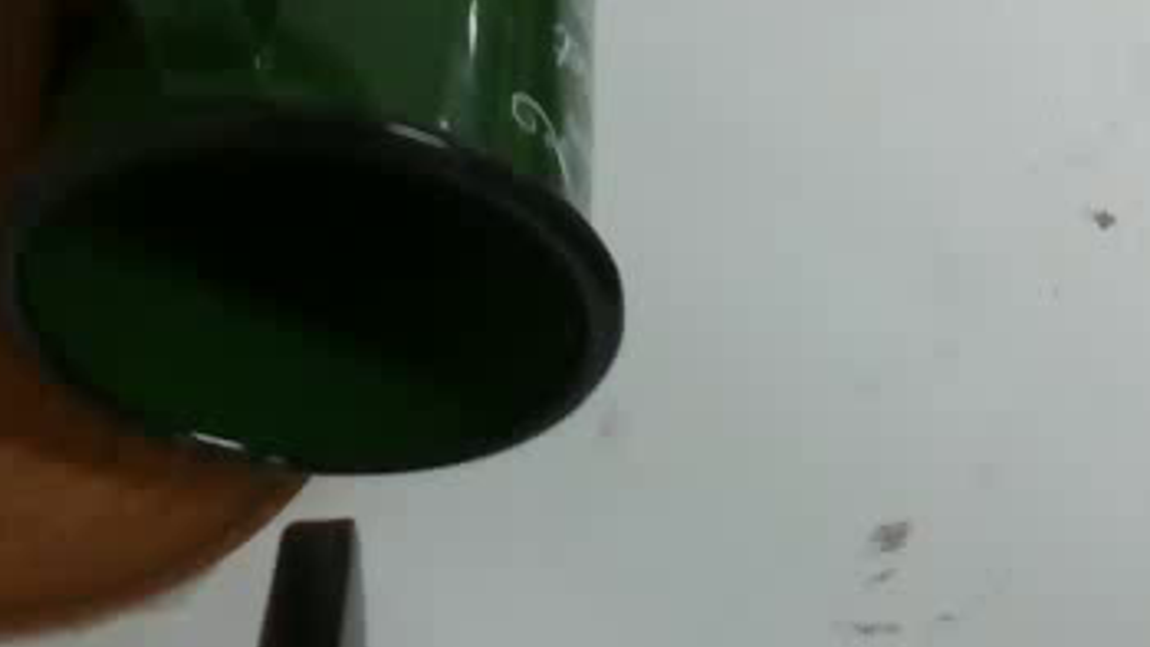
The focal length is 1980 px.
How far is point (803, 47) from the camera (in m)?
0.465
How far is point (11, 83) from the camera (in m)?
0.280
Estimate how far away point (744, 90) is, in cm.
45.5
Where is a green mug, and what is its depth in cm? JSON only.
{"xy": [303, 247], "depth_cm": 35.3}
